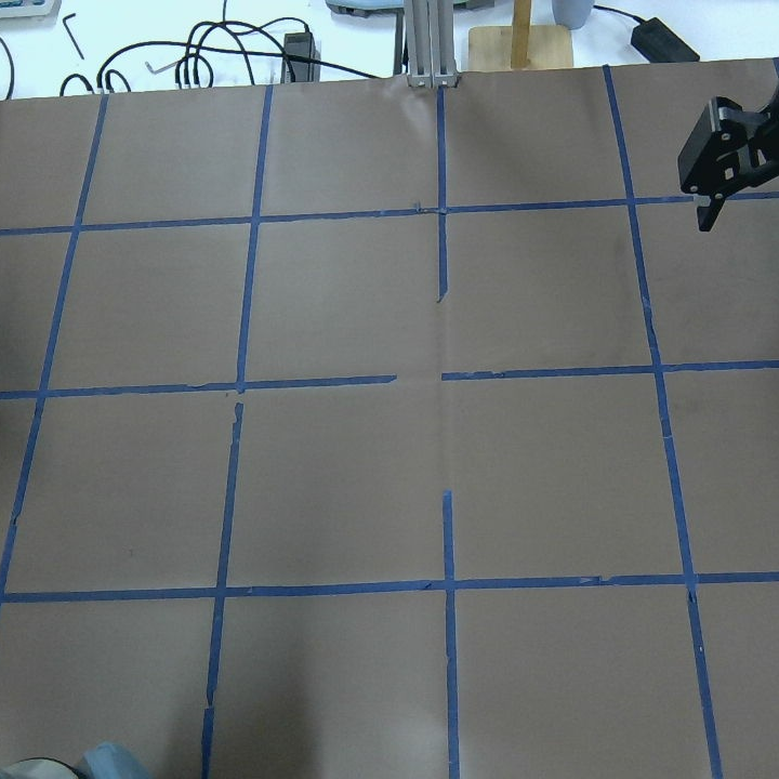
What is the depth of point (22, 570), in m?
0.82
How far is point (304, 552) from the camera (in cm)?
80.5
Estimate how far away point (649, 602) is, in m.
0.77
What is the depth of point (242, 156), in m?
1.04
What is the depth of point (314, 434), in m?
0.87
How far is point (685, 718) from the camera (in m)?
0.72
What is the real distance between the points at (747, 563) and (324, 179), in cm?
69.8
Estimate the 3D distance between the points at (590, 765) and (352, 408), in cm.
44.0
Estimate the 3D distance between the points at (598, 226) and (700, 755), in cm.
60.2
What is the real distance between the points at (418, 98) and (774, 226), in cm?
50.1
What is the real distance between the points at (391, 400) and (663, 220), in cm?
41.6
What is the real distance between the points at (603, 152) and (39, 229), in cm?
75.4
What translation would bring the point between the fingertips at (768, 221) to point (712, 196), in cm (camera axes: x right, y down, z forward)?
-5.5, -0.8, -3.8
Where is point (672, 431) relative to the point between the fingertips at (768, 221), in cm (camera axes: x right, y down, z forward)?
2.7, 16.7, 29.7
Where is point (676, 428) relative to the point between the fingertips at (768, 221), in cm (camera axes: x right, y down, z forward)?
3.2, 16.5, 29.8
